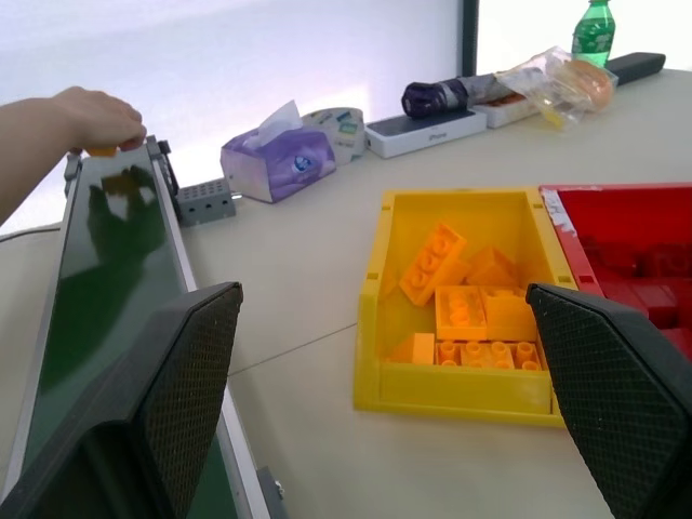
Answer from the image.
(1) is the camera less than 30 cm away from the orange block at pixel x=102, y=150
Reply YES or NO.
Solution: NO
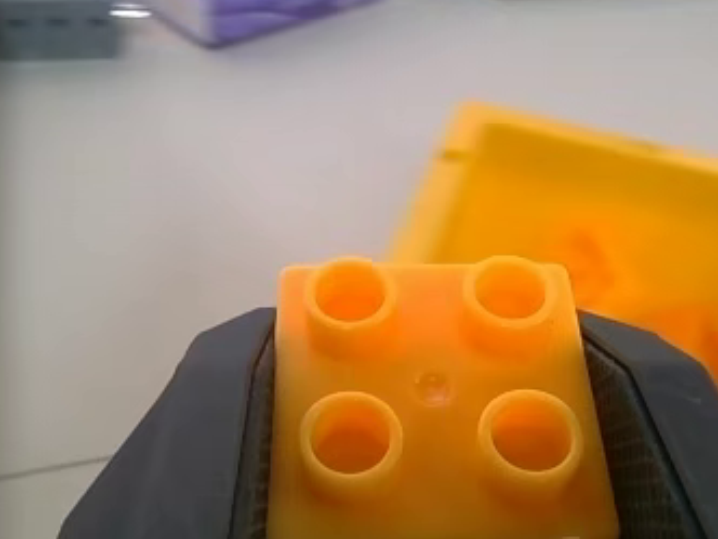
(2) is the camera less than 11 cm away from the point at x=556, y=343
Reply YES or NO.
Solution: YES
